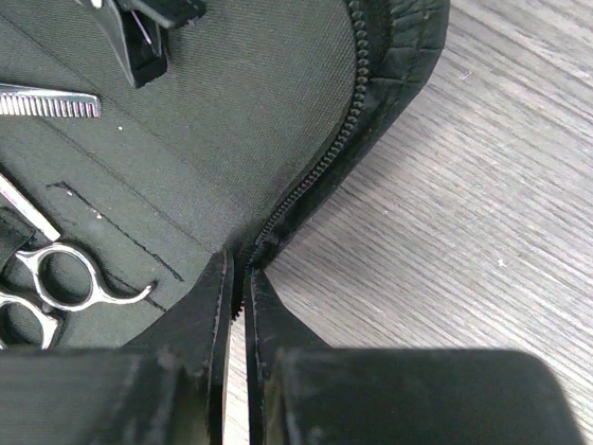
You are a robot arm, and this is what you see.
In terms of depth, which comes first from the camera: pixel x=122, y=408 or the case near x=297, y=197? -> Pixel x=122, y=408.
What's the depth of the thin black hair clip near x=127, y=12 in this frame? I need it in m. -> It's 0.118 m away.
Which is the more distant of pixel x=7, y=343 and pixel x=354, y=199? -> Farther: pixel x=7, y=343
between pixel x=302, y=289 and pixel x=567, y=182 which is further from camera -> It's pixel x=302, y=289.
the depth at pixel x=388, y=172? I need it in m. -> The depth is 0.136 m.
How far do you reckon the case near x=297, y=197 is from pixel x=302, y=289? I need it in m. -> roughly 0.035 m
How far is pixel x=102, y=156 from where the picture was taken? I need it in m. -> It's about 0.144 m away.
